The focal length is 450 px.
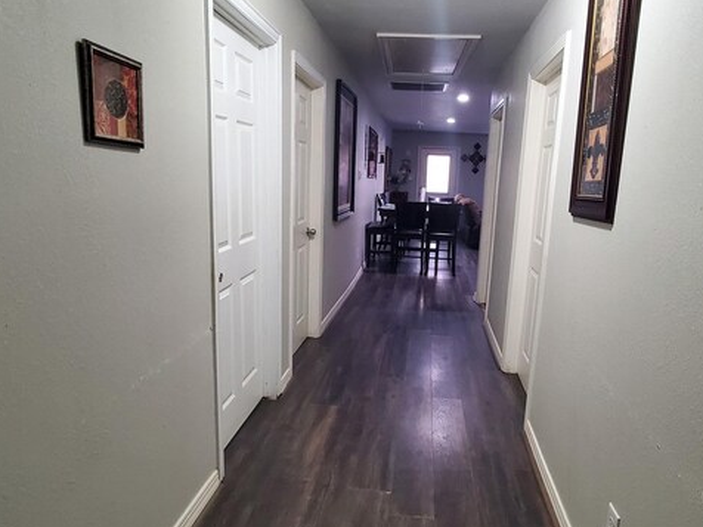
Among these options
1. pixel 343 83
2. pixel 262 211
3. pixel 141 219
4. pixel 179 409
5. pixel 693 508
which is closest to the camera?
pixel 693 508

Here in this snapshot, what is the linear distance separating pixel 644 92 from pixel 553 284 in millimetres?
986

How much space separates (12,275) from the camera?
94 cm

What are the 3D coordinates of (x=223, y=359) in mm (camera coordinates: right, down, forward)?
(-573, 441, 2098)

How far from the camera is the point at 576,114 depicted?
1.83 m

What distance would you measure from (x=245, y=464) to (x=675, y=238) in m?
1.94

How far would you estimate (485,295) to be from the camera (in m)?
4.57

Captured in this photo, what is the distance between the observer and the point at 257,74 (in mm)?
2338

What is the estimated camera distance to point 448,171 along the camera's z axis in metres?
10.6

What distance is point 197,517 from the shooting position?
1.75 metres

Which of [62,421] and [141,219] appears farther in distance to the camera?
[141,219]

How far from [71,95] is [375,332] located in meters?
3.07

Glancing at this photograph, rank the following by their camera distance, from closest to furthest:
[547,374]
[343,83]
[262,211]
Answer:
[547,374] < [262,211] < [343,83]

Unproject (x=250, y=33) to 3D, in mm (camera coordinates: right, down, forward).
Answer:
(-456, -1063, 2158)

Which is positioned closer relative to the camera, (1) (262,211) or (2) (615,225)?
(2) (615,225)

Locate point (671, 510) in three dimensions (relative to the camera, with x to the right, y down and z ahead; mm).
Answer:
(711, 549, 914)

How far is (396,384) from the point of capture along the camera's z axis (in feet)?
9.49

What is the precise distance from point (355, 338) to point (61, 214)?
2846 millimetres

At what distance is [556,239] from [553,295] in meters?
0.26

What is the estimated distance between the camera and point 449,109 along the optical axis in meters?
6.81

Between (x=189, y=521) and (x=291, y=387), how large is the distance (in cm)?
120

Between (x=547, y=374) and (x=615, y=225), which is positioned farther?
(x=547, y=374)

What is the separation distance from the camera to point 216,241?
181 cm
